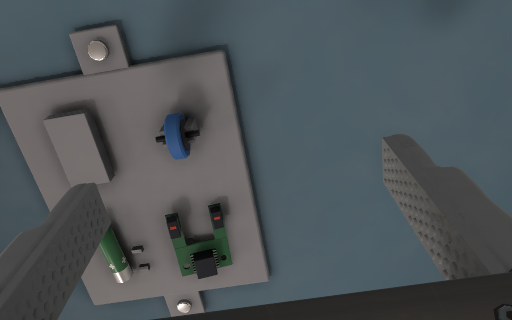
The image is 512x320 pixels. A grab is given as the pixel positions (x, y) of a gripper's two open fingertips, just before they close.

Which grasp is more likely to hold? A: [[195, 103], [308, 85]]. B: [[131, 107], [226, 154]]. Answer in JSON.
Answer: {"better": "B", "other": "misses"}

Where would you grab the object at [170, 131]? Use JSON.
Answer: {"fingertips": [[151, 131], [223, 126]]}

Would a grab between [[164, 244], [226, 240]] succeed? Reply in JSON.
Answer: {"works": true}

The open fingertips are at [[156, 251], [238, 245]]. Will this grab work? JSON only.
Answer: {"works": true}

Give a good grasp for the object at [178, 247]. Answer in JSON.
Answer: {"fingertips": [[156, 245], [235, 236]]}

